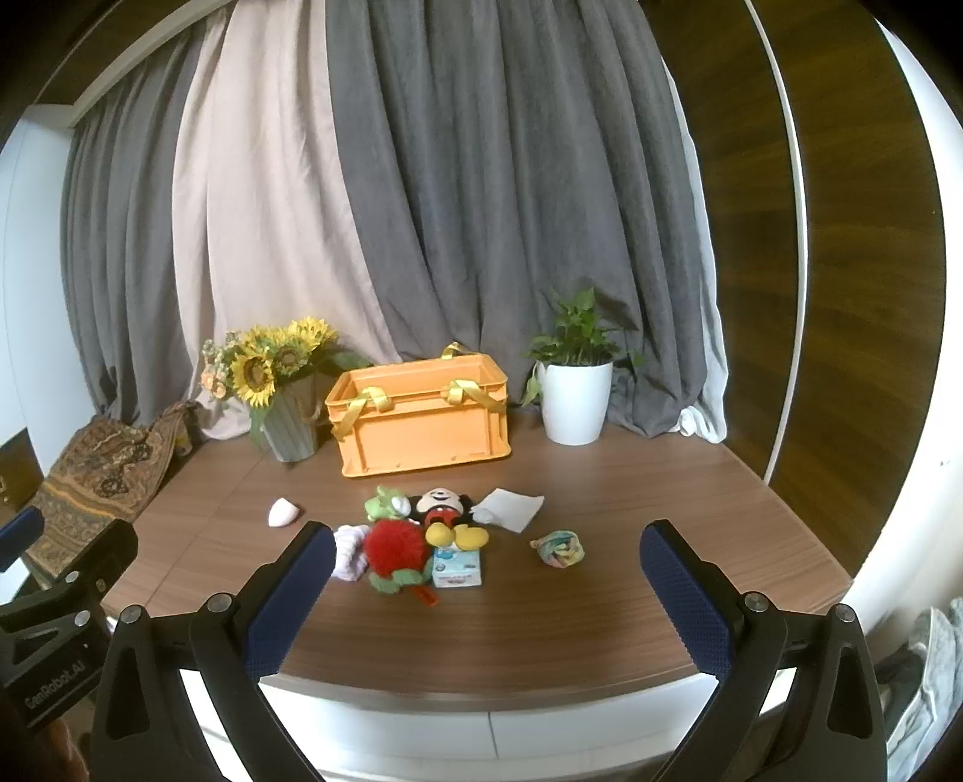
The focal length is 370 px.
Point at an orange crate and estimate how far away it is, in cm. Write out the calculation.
Location: (422, 415)
Edges: (333, 427), (504, 404)
Span in pixels = sqrt((504 - 333)**2 + (427 - 404)**2) = 173 px
Actual span ~ 27.0 cm
Distance = focal length * actual span / span in pixels = 370 * 27.0 / 173 = 57.7 cm
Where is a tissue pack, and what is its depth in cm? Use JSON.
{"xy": [458, 569], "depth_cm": 37.0}
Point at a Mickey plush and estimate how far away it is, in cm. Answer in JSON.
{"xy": [443, 512], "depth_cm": 40.5}
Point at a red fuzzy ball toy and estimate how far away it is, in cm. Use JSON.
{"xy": [395, 545], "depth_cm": 36.6}
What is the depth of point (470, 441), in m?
0.610
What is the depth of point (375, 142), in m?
0.536
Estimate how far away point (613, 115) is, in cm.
47.1
